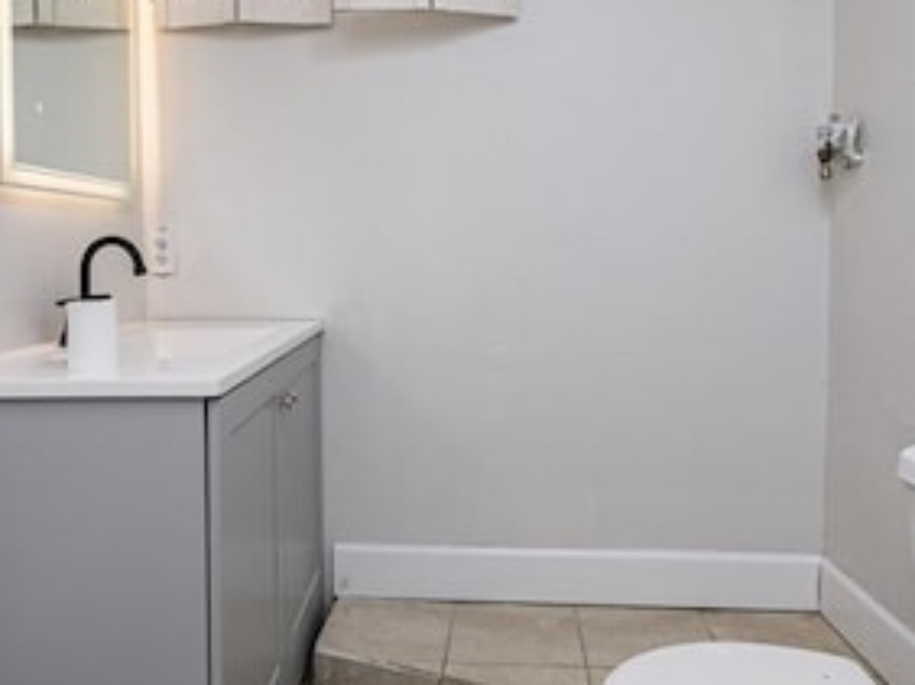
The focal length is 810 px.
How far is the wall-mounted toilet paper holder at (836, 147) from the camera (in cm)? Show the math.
Edges: (832, 113), (832, 179)
Actual size ~ 15.5 cm
Size in the image = 179 - 113 = 66 px
Distance = focal length * actual size / size in the image = 810 * 15.5 / 66 = 190.2 cm
